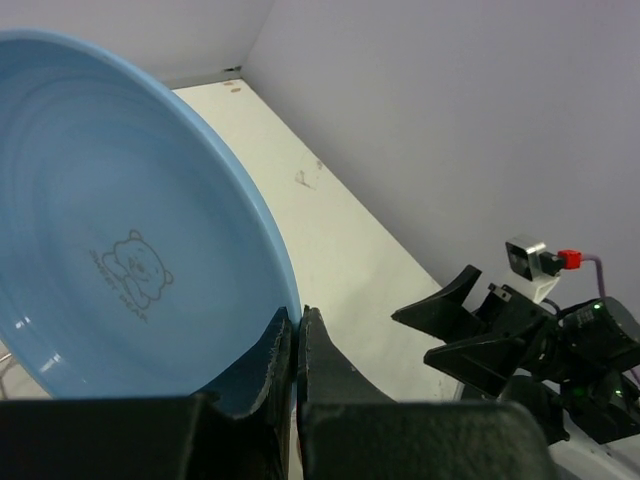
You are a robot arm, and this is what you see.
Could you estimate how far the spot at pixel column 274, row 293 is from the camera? Close to 14.0 centimetres.
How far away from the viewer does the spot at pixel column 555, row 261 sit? Estimated at 40.2 centimetres.
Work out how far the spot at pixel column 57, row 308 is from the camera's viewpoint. Roughly 18.9 centimetres from the viewpoint.
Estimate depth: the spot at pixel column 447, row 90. It's 68.8 centimetres away.
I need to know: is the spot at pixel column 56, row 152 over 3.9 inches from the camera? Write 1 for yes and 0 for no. 1
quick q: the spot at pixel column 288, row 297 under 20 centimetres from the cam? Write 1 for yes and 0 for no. 1
